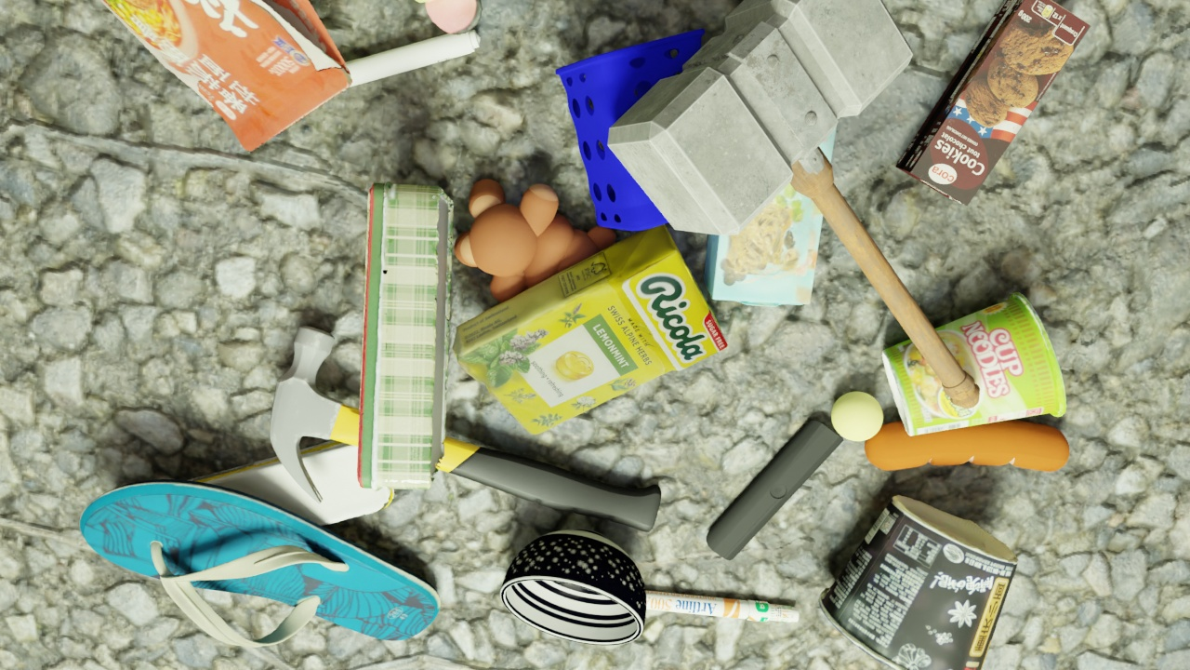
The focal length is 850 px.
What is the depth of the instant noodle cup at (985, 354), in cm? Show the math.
Edges: (896, 406), (1053, 349)
Physical size ≈ 12.8 cm
Size in pixels = √((1053 − 896)² + (406 − 349)²) = 167 px
Depth = focal length × physical size / size in pixels = 850 × 12.8 / 167 = 65.1 cm
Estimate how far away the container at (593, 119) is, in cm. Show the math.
Edges: (634, 45), (634, 232)
Physical size ≈ 12.8 cm
Size in pixels = 232 − 45 = 187 px
Depth = focal length × physical size / size in pixels = 850 × 12.8 / 187 = 58.2 cm
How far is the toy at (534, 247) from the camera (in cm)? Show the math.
Edges: (456, 239), (616, 239)
Physical size ≈ 12.0 cm
Size in pixels = 616 − 456 = 160 px
Depth = focal length × physical size / size in pixels = 850 × 12.0 / 160 = 63.8 cm
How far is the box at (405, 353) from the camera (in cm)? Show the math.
Edges: (412, 185), (399, 489)
Physical size ≈ 21.4 cm
Size in pixels = √((412 − 399)² + (489 − 185)²) = 304 px
Depth = focal length × physical size / size in pixels = 850 × 21.4 / 304 = 59.8 cm
